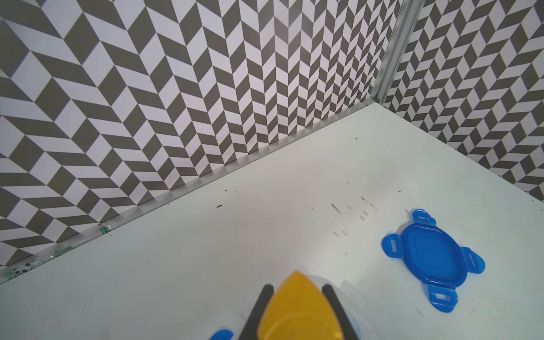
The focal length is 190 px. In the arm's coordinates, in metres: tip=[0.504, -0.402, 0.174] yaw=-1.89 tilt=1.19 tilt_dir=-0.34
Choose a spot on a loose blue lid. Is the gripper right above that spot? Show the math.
Loose blue lid: pixel (432, 258)
Spot straight below the gripper: (289, 290)
Offset right in the picture ≈ 0.194 m
Offset up in the picture ≈ 0.072 m
Picture right, in the arm's axes = (cos(yaw), sin(yaw)) = (cos(-1.89), sin(-1.89)) = (-0.314, -0.949)
Picture up, in the arm's axes = (-sin(yaw), cos(yaw)) = (0.949, -0.314)
Move = offset right * picture right + offset up * picture up = 0.194 * (-0.314, -0.949) + 0.072 * (0.949, -0.314) = (0.007, -0.207) m
Goal = tip + move = (0.504, -0.402) + (0.007, -0.207) = (0.511, -0.609) m
Length of the move = sqrt(0.007^2 + (-0.207)^2) = 0.207 m
Lined up (within 0.02 m)? 0.207 >= 0.02, so no
